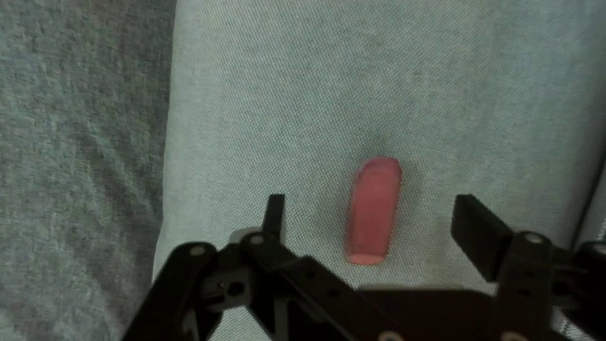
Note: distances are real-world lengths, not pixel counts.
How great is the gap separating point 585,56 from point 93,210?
18.98 inches

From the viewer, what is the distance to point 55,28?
34.1cm

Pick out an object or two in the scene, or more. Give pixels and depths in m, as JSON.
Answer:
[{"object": "eraser", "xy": [374, 210], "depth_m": 0.176}, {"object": "pale grey pillow", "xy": [265, 95], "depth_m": 0.175}]

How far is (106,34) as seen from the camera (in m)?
0.336

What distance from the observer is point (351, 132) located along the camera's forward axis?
0.574 ft

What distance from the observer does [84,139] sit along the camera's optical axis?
1.284 feet

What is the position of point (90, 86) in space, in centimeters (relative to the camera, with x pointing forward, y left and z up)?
(36.3, 22.4, 8.9)

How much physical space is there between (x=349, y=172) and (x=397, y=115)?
37 mm

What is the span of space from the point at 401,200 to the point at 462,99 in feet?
0.193

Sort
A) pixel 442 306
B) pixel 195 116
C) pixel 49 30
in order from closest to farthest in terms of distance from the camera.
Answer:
pixel 442 306
pixel 195 116
pixel 49 30

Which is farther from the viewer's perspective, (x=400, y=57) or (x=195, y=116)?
(x=195, y=116)

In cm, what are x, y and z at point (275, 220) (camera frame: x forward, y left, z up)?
(13.3, 1.1, -1.9)

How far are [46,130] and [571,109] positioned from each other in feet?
1.577

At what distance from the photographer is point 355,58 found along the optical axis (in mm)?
168

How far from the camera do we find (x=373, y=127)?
174 mm

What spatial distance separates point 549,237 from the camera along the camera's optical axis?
0.205 m

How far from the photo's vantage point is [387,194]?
0.571 feet

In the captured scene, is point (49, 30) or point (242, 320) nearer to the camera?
point (242, 320)
